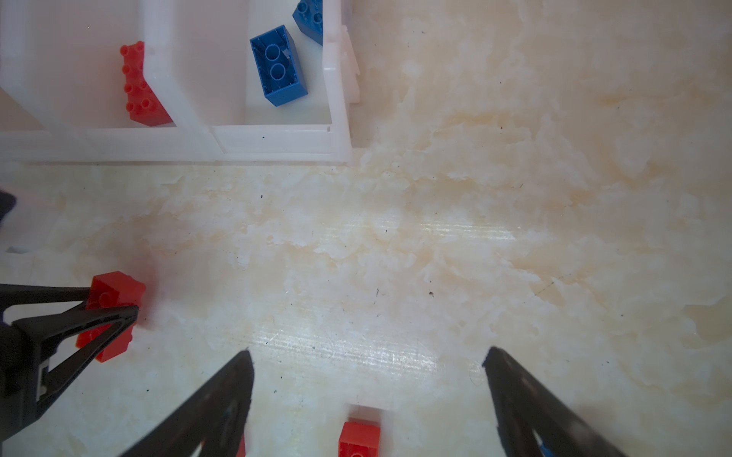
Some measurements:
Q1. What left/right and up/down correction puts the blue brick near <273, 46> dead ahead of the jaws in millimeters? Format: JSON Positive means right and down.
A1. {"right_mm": -75, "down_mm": -111}

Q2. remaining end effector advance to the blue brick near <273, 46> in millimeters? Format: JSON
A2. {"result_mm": 186}

